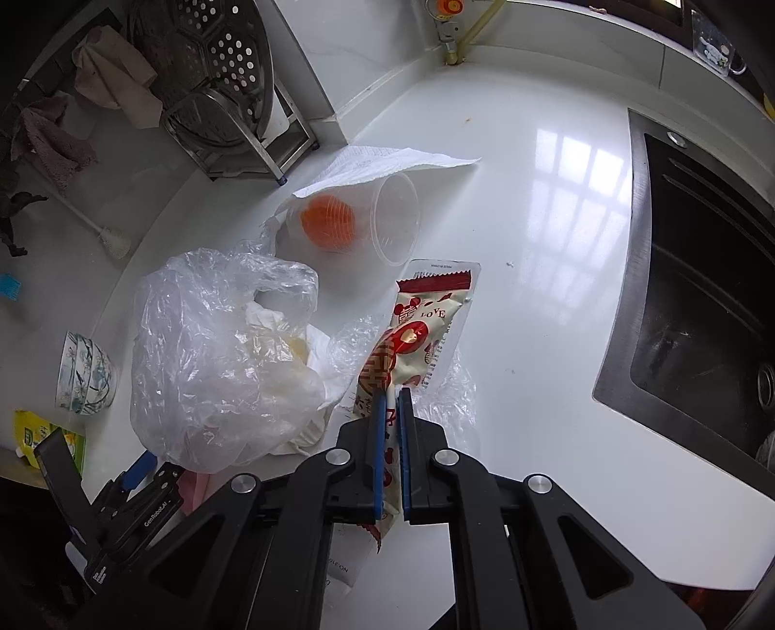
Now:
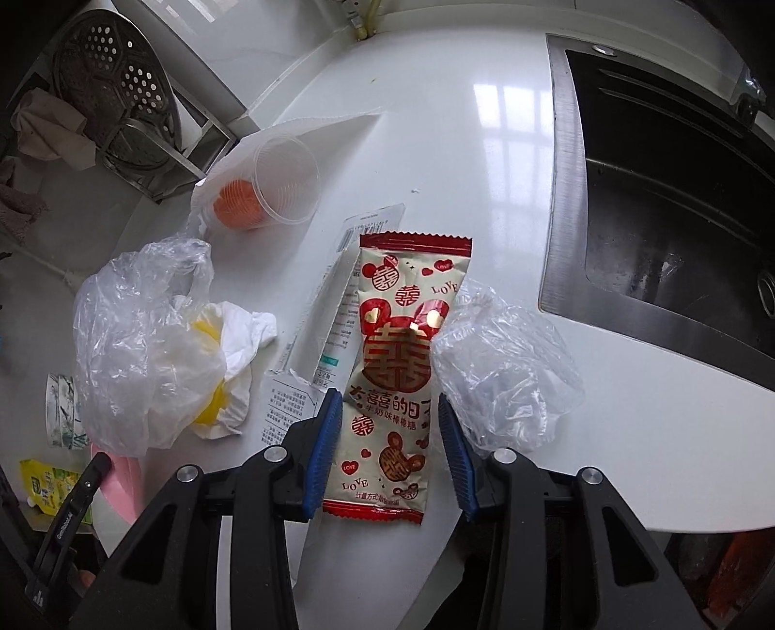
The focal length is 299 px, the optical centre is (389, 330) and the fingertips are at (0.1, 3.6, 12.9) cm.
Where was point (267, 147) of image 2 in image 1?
[387, 181]
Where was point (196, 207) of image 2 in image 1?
[283, 212]
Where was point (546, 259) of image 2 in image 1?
[606, 352]
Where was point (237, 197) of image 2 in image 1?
[335, 219]
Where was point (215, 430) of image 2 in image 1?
[282, 447]
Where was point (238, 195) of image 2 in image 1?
[337, 217]
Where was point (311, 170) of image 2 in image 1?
[410, 210]
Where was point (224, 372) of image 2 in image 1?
[319, 405]
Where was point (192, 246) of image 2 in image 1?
[298, 272]
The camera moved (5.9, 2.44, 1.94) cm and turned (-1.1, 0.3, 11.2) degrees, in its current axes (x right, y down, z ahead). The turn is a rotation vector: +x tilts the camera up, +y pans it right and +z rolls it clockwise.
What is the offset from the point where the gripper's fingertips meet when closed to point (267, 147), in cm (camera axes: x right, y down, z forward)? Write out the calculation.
Same point in image 1: (387, 181)
Lens distortion: too large to triangulate
Depth ~ 16.6 cm
Right of the camera ~ -8.5 cm
Down from the camera ~ -12.7 cm
From the fingertips = (right, down, depth) - fingertips = (-8.5, -12.7, 16.6) - (0.1, 3.6, 12.9) = (-8.6, -16.3, 3.7) cm
Between the fingers? no
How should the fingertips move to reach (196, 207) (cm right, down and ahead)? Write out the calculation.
Same point in image 1: (283, 212)
Lens distortion: too large to triangulate
Depth ~ 20.6 cm
Right of the camera ~ -16.9 cm
Down from the camera ~ -10.9 cm
From the fingertips = (right, down, depth) - fingertips = (-16.9, -10.9, 20.6) - (0.1, 3.6, 12.9) = (-17.0, -14.5, 7.7) cm
Between the fingers? no
